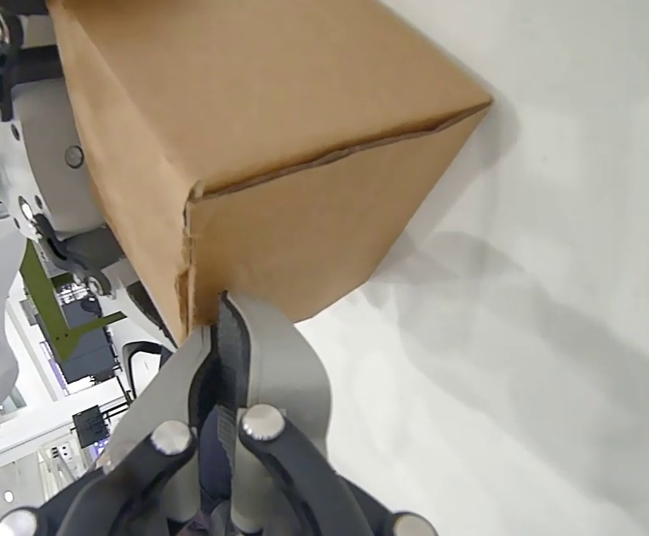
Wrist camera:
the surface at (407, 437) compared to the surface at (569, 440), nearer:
surface at (569, 440)
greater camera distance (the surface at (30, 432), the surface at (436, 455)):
surface at (30, 432)
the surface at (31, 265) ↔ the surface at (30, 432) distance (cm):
613.8
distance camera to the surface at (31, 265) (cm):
81.4
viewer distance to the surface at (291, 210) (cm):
9.6
